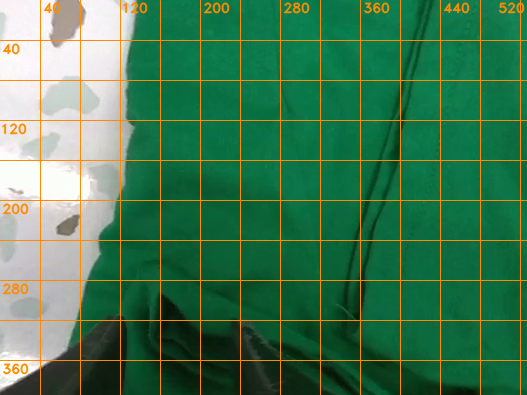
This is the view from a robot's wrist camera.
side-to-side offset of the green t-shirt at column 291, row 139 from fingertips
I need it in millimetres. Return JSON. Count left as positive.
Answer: {"left_mm": -42}
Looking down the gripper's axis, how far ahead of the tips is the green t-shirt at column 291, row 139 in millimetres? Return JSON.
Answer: {"value_mm": 67}
